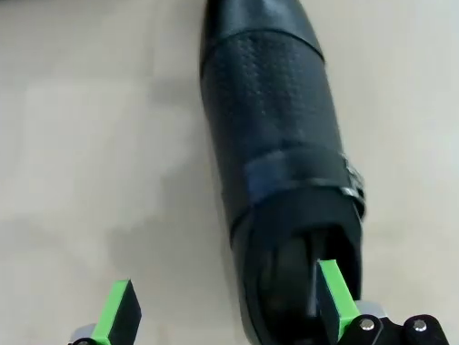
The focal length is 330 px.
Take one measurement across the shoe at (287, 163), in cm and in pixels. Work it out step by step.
Real size ≈ 6.8 cm
Edge pixels: (220, 176), (344, 153)
Size in pixels = √((344 − 220)² + (176 − 153)²) = 126 px
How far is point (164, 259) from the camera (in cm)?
23.6
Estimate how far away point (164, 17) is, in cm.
20.7
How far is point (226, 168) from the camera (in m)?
0.175
